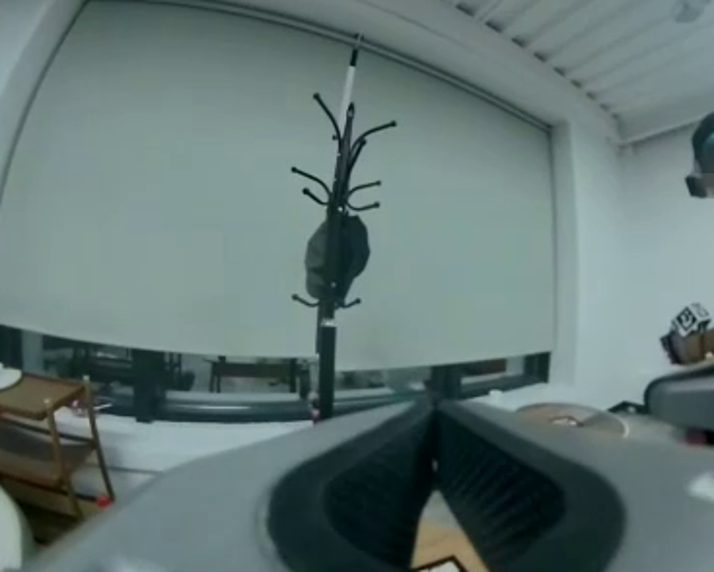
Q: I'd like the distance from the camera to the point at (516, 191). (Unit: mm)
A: 1843 mm or so.
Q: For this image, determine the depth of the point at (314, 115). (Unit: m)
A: Maybe 1.462 m.
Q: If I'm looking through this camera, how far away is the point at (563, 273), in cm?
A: 187.0 cm, roughly.
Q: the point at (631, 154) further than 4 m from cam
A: no
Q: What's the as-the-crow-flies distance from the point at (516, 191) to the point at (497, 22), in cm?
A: About 122.3 cm apart.
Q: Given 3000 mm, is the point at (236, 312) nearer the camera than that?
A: yes
